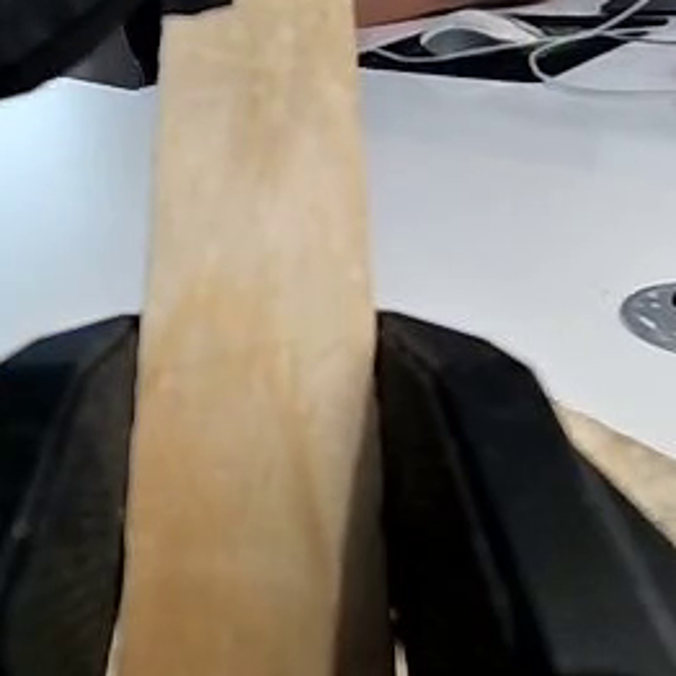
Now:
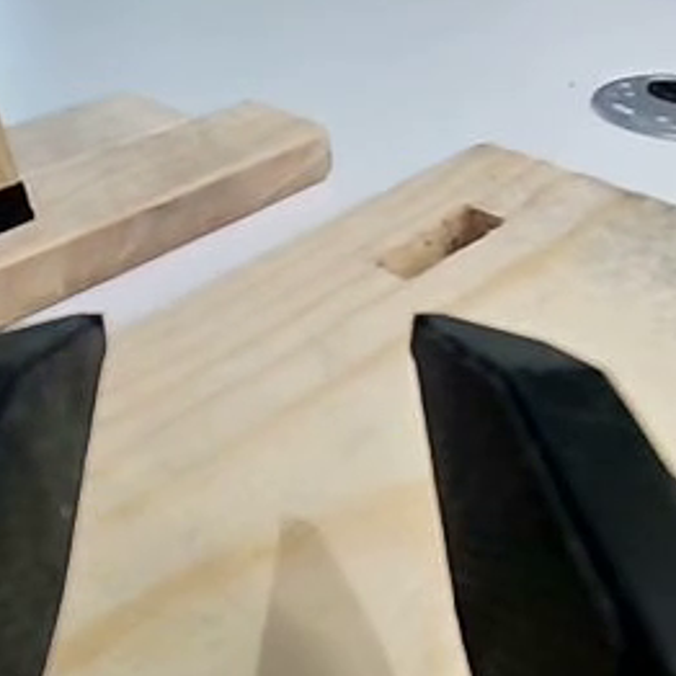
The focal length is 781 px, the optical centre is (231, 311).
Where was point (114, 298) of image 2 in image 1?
hidden
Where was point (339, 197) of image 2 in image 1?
hidden
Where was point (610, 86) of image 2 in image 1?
[638, 295]
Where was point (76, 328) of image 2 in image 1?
on the gripper
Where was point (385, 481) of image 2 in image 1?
out of view
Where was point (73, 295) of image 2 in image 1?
hidden
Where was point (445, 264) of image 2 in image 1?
hidden
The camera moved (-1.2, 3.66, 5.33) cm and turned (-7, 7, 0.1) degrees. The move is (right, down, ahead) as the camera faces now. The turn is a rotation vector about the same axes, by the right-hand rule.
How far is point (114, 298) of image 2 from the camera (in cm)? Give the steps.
Match in image 1: hidden, so can't triangulate
Depth by eye ≈ 20.5 cm
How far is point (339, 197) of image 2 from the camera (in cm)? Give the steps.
Match in image 1: hidden, so can't triangulate
Depth by eye ≈ 24.5 cm
